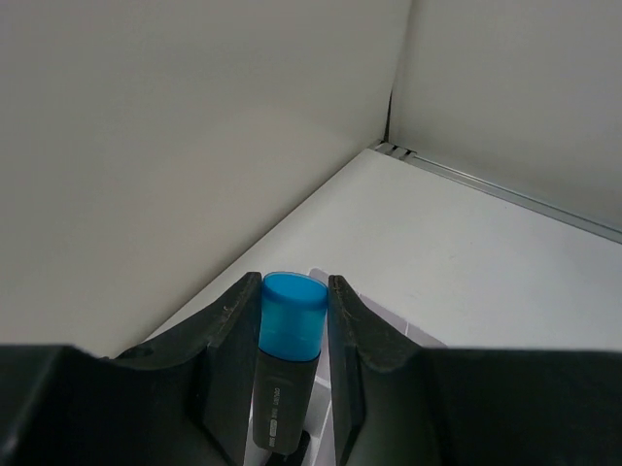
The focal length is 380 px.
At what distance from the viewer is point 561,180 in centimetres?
67.3

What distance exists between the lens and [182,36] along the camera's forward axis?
0.994ft

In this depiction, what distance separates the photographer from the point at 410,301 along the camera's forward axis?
18.98 inches

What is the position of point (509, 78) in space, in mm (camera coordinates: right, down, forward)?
(335, -266, 619)

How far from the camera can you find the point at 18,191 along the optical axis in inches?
10.02

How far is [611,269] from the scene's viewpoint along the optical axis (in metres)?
0.528

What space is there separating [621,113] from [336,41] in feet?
1.475

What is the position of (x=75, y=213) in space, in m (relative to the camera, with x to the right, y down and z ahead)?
(-0.183, -0.021, 0.297)

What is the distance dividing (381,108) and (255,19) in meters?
0.426

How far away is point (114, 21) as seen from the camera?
255 mm

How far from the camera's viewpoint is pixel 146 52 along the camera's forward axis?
284 millimetres

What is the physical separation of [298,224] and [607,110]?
50.6cm

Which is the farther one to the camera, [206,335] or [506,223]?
[506,223]

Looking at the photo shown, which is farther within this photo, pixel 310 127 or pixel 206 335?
pixel 310 127

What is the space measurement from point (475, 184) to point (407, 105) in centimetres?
20.2

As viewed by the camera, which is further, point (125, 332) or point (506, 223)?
point (506, 223)

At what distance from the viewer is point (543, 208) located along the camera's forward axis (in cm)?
66.6

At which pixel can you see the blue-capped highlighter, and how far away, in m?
[284,389], 0.143 m
